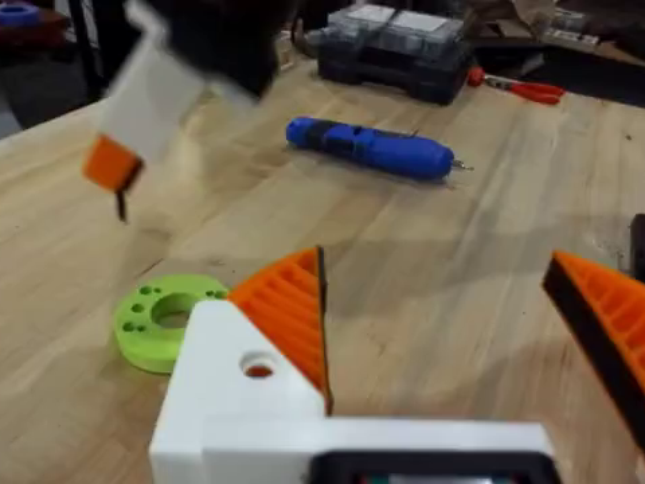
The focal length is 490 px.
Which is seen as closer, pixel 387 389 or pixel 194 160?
pixel 387 389

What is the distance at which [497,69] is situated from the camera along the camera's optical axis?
100.8 centimetres

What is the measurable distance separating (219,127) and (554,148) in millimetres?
466

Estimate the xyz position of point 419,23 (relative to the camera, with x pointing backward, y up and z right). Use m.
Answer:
(-0.794, 0.352, 0.157)

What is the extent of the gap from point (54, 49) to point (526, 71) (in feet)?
10.264

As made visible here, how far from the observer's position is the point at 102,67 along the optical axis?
2724 millimetres

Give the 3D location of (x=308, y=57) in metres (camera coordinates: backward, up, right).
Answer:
(-0.922, 0.346, -0.027)

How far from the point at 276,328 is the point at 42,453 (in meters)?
0.255

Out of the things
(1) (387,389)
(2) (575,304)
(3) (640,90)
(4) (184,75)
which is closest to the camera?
(2) (575,304)

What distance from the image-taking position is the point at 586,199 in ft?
1.908

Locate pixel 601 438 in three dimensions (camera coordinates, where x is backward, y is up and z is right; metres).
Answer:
(-0.328, -0.132, 0.187)

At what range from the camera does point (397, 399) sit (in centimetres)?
34.1

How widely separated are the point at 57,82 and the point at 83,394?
302.7cm

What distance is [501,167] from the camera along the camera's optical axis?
63.2 cm

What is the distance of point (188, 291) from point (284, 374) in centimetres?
29.1

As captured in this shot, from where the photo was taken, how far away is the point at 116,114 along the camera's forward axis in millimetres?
222

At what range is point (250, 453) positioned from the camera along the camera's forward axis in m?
0.088

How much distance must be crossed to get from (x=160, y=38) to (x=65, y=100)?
283.5 cm

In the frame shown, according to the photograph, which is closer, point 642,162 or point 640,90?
point 642,162

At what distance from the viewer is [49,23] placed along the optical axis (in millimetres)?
1358

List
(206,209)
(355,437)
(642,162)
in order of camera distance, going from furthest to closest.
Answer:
(642,162) → (206,209) → (355,437)

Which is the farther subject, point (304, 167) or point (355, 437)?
point (304, 167)

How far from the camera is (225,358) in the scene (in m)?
0.111
